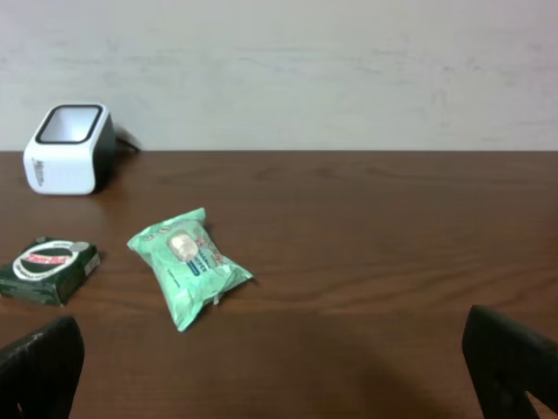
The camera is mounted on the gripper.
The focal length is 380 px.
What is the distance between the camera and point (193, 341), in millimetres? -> 288
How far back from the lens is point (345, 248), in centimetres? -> 39.6
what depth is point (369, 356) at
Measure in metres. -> 0.282
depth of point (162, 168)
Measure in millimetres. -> 548
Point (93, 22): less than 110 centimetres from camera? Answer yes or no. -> yes
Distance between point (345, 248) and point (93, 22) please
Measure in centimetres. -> 45.2
